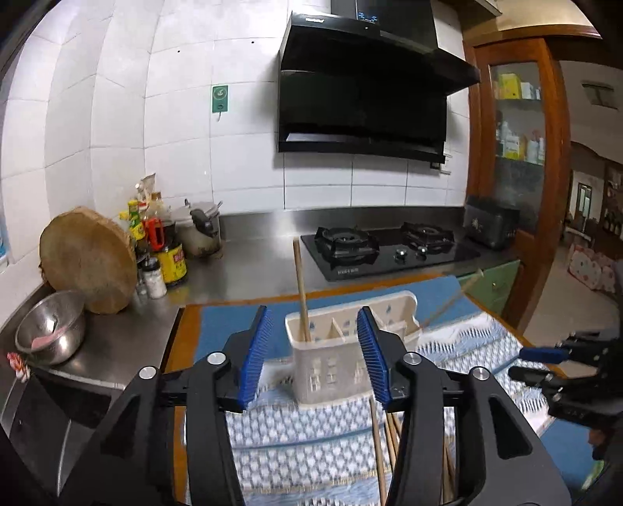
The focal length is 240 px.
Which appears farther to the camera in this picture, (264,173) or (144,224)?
(264,173)

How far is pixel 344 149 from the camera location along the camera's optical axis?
100.5cm

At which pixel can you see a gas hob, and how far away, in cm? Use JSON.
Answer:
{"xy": [389, 249], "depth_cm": 97.2}

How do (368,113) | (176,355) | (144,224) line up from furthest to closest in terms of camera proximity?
(368,113) > (144,224) > (176,355)

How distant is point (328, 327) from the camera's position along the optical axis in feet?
1.068

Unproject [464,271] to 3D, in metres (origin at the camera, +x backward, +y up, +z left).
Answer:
(-0.821, -0.077, -0.598)

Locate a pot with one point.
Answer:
(199,234)

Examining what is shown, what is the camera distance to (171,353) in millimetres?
402

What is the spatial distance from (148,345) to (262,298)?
0.326 metres

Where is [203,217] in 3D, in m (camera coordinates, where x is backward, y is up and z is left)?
(-0.741, 0.114, 0.373)

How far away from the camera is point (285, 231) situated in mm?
1112

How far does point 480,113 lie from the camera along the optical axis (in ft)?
3.455

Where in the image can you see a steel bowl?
[51, 327]

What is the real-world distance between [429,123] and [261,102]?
2.766ft

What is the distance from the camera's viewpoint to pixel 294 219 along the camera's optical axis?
110.4 centimetres

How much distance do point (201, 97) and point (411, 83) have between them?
3.274 feet

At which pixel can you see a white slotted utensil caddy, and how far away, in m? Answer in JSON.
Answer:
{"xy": [343, 346], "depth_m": 0.266}

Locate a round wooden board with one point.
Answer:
(88, 261)

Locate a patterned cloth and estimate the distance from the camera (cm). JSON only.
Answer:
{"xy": [304, 436], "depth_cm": 26.0}

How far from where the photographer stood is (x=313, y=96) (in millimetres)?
861

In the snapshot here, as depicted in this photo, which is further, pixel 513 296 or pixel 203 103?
pixel 513 296

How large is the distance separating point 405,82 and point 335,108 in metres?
0.414

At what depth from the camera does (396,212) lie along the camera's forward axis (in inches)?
48.05
